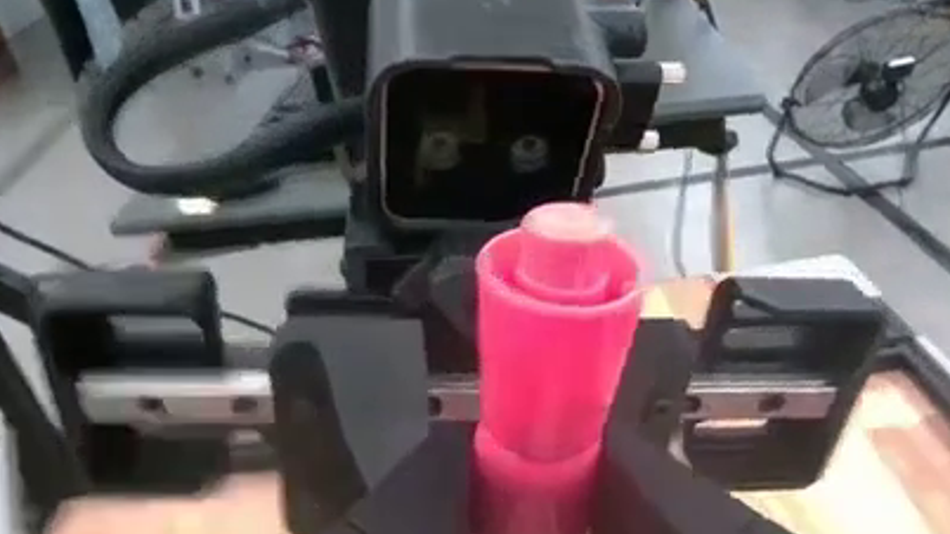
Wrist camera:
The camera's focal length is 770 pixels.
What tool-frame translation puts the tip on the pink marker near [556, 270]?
0 cm right, 3 cm up, 1 cm back
